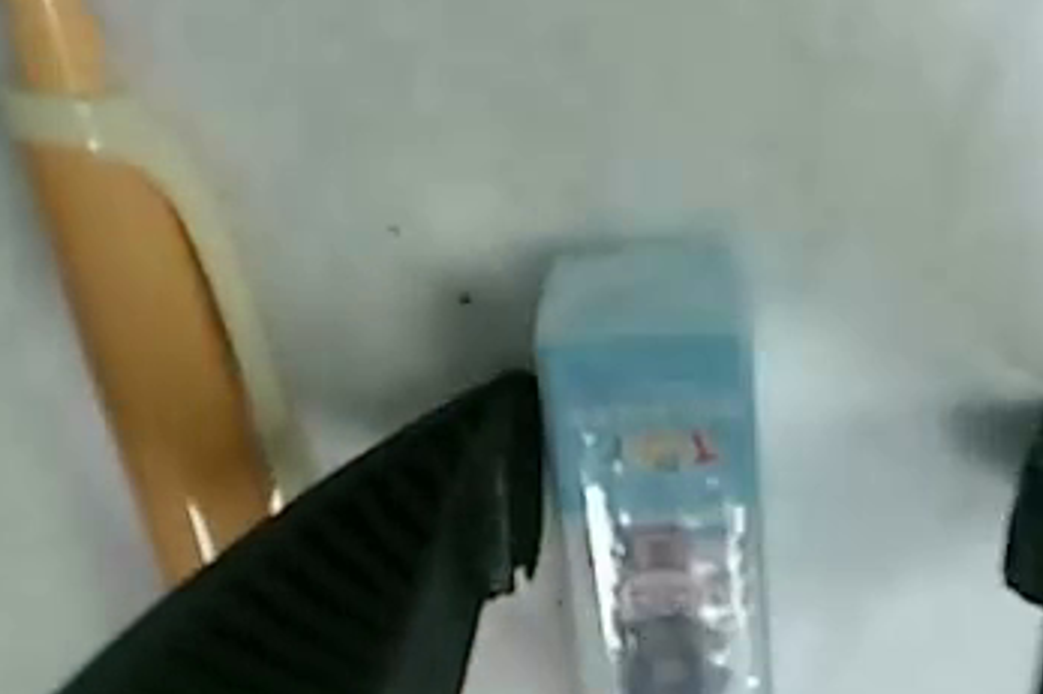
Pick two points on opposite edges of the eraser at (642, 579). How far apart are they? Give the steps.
Real span ≈ 1.9 cm
Edge pixels: (567, 584), (759, 573)
Apparent span = √((759 - 567)² + (584 - 573)²) = 192 px
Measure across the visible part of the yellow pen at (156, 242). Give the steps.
Real span ≈ 1.6 cm
Edge pixels: (61, 275), (221, 221)
Apparent span = √((221 - 61)² + (275 - 221)²) = 169 px
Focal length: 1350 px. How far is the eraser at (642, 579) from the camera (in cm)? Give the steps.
Distance = focal length × real span / apparent span = 1350 × 1.9 / 192 = 13.4 cm
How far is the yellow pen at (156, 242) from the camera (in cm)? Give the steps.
Distance = focal length × real span / apparent span = 1350 × 1.6 / 169 = 12.8 cm
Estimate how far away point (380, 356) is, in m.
0.139
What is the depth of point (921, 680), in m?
0.154
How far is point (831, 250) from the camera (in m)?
0.134
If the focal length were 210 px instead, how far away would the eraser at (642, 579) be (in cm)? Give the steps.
Distance = focal length × real span / apparent span = 210 × 1.9 / 192 = 2.1 cm
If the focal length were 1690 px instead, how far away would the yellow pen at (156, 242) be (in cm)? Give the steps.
Distance = focal length × real span / apparent span = 1690 × 1.6 / 169 = 16.0 cm
